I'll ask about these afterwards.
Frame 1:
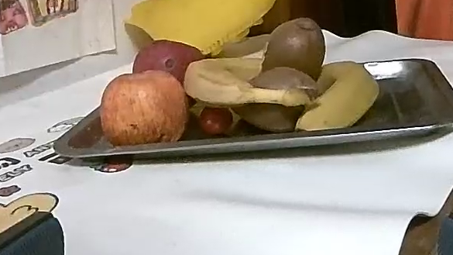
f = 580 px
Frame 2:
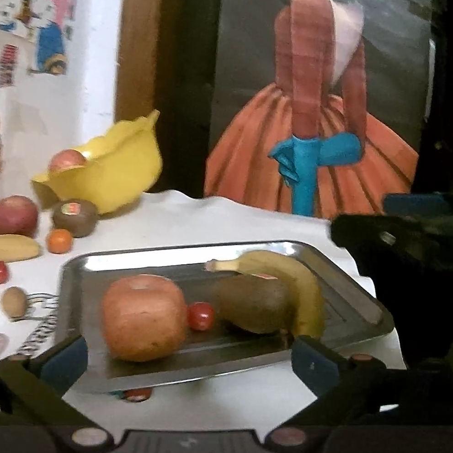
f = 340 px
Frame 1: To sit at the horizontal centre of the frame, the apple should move right.
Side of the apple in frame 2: left.
